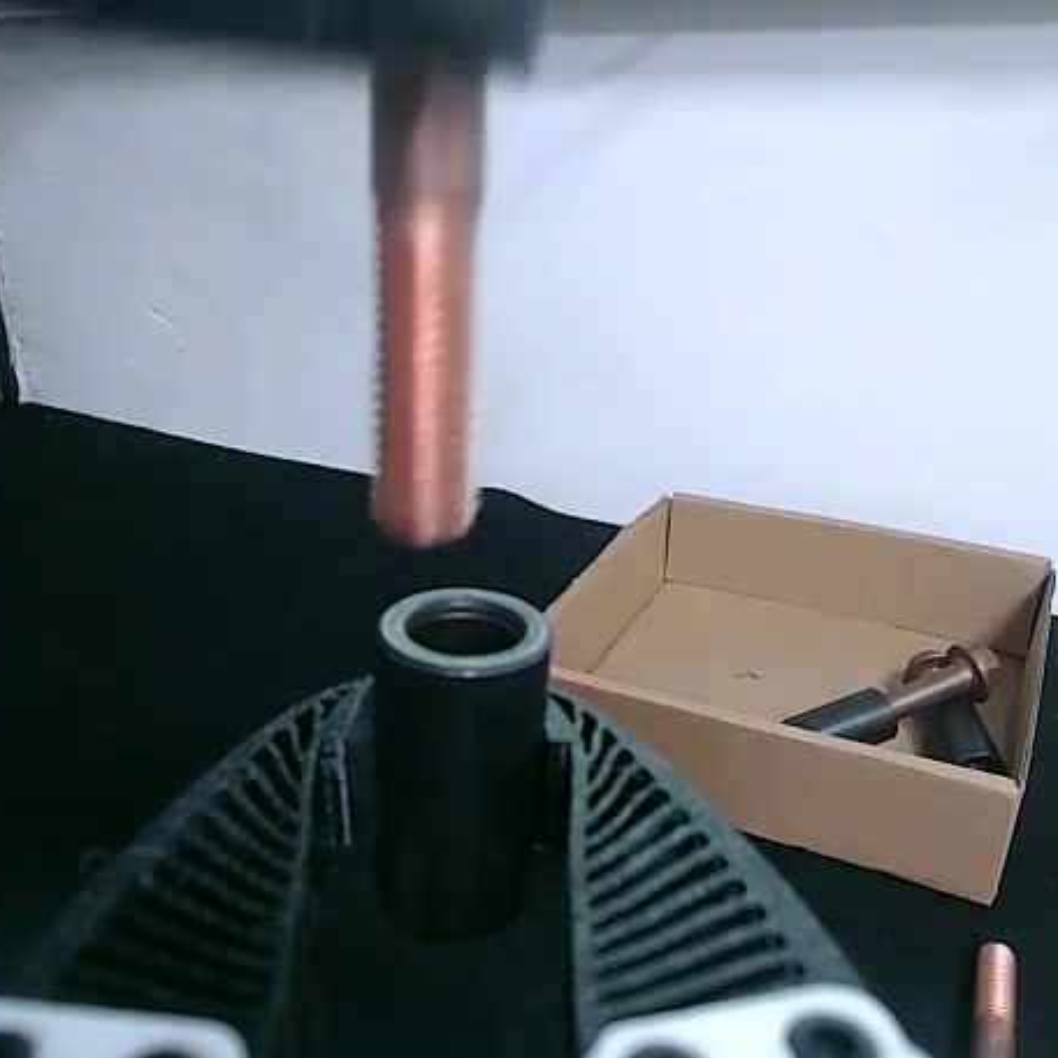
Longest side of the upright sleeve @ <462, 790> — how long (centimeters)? about 4.1 cm
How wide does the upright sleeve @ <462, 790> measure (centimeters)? about 1.9 cm
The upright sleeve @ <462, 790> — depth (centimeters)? about 11.6 cm
